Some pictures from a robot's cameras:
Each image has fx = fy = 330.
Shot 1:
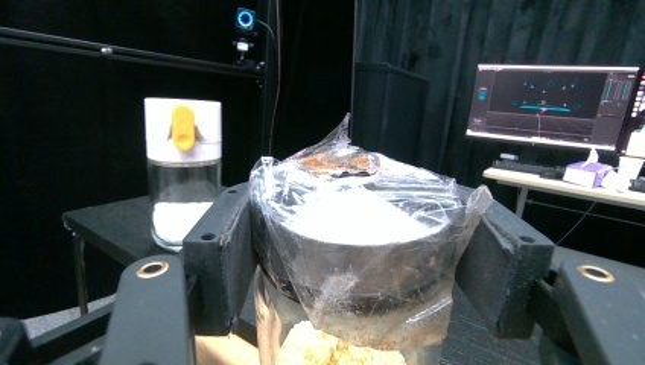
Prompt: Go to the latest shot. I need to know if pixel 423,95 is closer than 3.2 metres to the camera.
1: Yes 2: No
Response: 1

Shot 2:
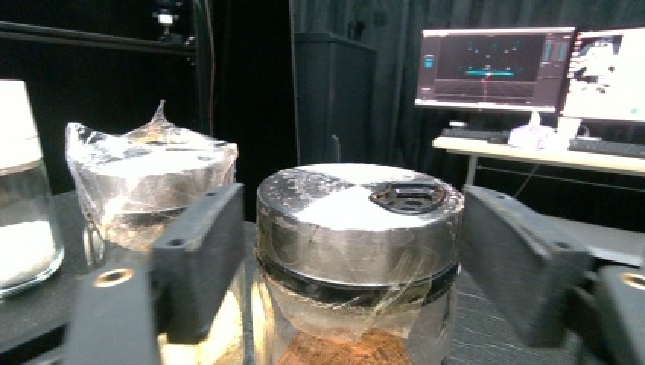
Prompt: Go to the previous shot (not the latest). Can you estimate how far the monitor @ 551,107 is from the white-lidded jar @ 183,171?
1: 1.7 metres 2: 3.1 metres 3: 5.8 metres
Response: 1

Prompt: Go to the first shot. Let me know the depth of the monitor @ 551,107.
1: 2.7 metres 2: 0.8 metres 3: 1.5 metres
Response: 3

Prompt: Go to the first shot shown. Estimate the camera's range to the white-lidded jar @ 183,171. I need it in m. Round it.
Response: 0.3 metres

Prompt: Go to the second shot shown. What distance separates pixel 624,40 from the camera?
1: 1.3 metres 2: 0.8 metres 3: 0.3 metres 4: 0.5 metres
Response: 1

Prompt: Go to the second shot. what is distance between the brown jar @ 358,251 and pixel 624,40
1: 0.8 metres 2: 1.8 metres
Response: 2

